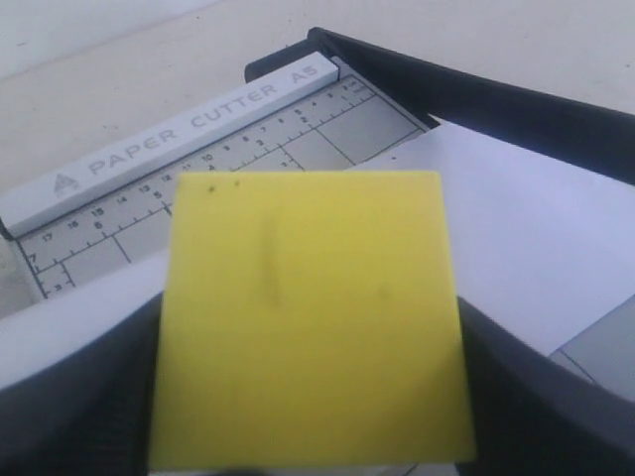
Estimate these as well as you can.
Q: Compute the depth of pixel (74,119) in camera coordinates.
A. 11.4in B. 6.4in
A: A. 11.4in
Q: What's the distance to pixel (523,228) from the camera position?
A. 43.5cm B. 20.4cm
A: B. 20.4cm
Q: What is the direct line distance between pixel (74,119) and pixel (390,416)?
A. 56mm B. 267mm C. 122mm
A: B. 267mm
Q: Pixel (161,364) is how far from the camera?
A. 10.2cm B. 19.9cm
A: A. 10.2cm
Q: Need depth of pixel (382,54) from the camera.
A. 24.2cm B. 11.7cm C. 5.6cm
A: A. 24.2cm
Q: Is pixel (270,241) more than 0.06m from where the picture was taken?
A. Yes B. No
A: A. Yes
